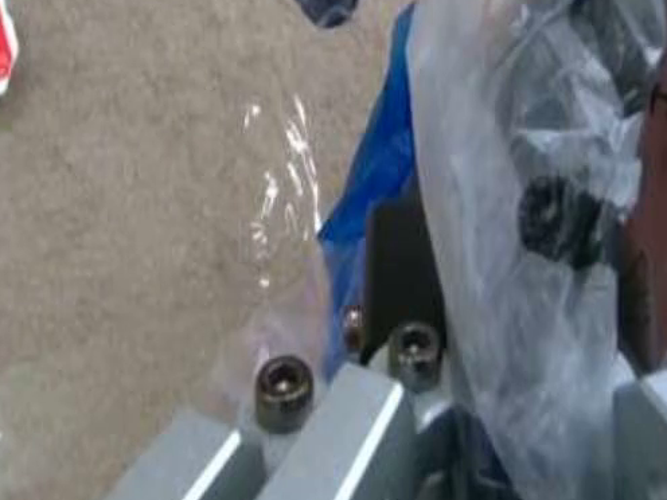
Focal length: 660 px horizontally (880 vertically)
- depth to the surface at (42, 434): 31.5cm
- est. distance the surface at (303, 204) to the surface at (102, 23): 12.9cm
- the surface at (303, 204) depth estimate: 36.5cm
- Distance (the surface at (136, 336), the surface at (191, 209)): 5.5cm
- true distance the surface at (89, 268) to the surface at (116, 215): 2.3cm
